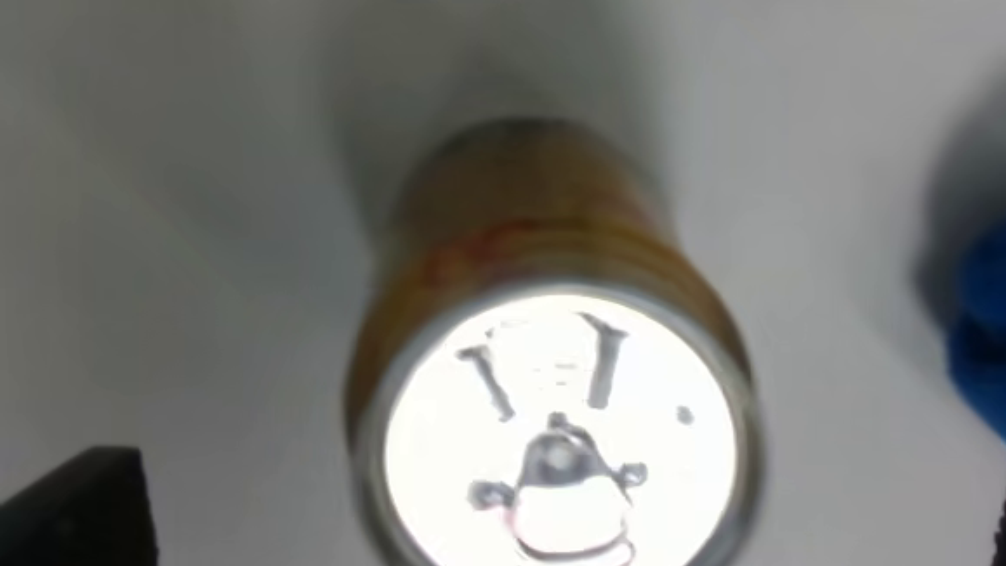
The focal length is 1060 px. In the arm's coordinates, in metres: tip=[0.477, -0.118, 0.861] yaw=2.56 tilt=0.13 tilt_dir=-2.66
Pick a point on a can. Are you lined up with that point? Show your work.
Can: at (549, 407)
Going straight down, the gripper lands at: (557, 416)
Offset right in the picture ≈ -0.001 m
Offset up in the picture ≈ 0.002 m
Picture right, in the arm's axes = (cos(yaw), sin(yaw)) = (cos(2.56), sin(2.56)) = (-0.836, 0.549)
Picture up, in the arm's axes = (-sin(yaw), cos(yaw)) = (-0.549, -0.836)
Move = offset right · picture right + offset up · picture up = -0.001 · (-0.836, 0.549) + 0.002 · (-0.549, -0.836) = (0.000, -0.002) m
Goal = tip + move = (0.477, -0.118) + (0.000, -0.002) = (0.477, -0.120) m
Distance to move = √(0.000² + (-0.002)²) = 0.002 m
Lined up (within 0.02 m)? 0.002 < 0.02, so yes
